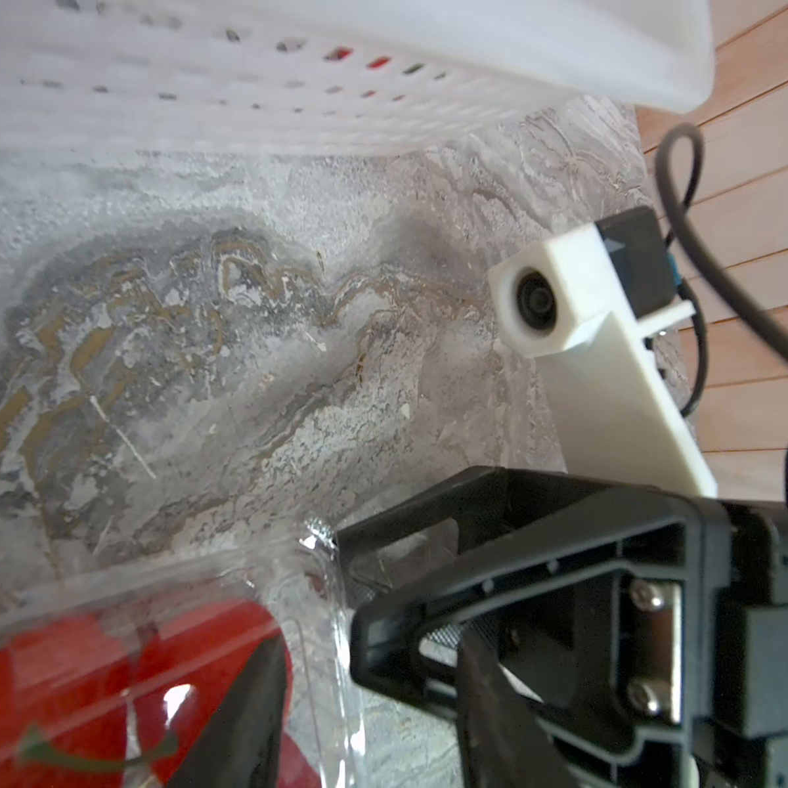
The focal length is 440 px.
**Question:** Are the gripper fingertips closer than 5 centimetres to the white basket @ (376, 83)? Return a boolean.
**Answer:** false

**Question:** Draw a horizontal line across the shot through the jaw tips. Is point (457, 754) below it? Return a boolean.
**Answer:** true

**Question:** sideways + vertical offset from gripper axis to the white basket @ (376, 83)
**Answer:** right: 0.2 centimetres; up: 10.3 centimetres

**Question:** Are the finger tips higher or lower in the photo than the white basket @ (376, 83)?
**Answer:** lower

